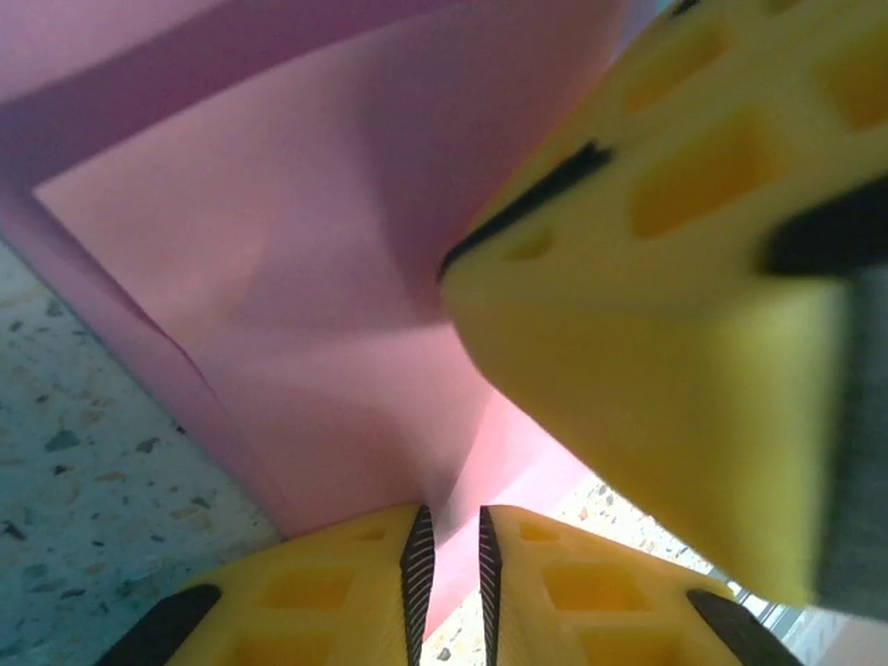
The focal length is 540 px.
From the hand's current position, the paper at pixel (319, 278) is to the left.
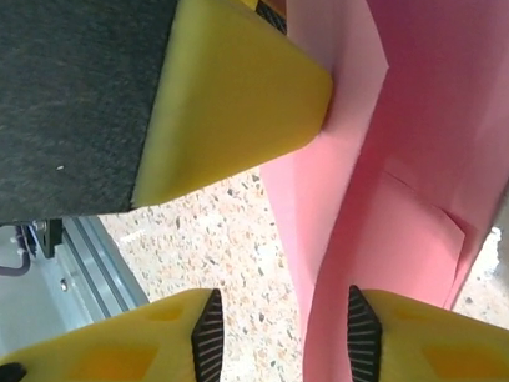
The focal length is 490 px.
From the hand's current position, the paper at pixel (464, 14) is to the right.
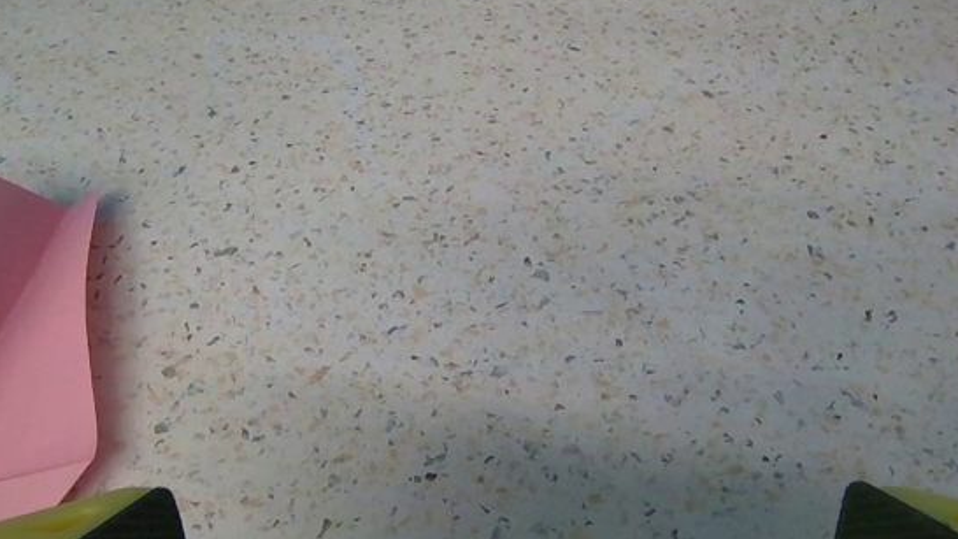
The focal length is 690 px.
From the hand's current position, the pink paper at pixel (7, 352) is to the left.
